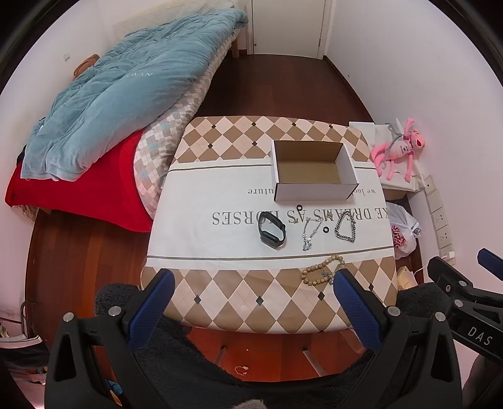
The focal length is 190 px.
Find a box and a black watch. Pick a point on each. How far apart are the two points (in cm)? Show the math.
Box: pixel (308, 169), depth ≈ 45.8 cm
Black watch: pixel (268, 239), depth ≈ 36.8 cm
Offset across the image ≈ 19.2 cm
Depth offset = 45.8 - 36.8 = 9.0 cm
Total distance = sqrt(offset across the image^2 + depth offset^2) = sqrt(19.2^2 + 9.0^2) = 21.2 cm
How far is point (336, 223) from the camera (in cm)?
40.0
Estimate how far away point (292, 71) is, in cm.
154.8
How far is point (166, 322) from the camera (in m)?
0.301
